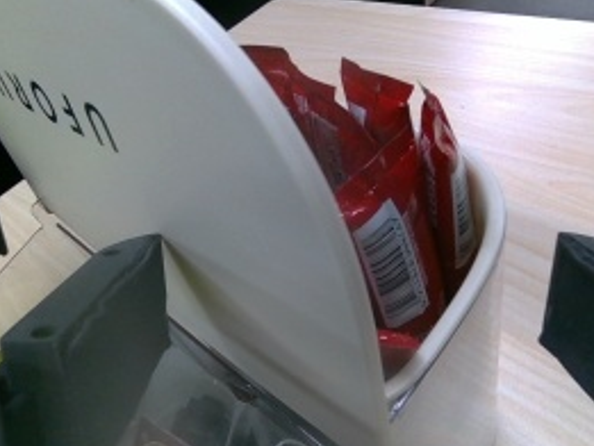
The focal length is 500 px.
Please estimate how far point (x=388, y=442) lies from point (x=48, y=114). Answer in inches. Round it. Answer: roughly 4 in
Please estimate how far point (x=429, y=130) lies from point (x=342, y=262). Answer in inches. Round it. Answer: roughly 2 in
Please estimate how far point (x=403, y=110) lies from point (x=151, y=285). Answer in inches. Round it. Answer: roughly 3 in
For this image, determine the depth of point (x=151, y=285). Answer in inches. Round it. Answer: Approximately 3 in.
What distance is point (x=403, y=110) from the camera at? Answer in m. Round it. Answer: Roughly 0.12 m from the viewpoint.
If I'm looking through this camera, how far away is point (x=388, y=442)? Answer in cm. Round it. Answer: The depth is 9 cm.
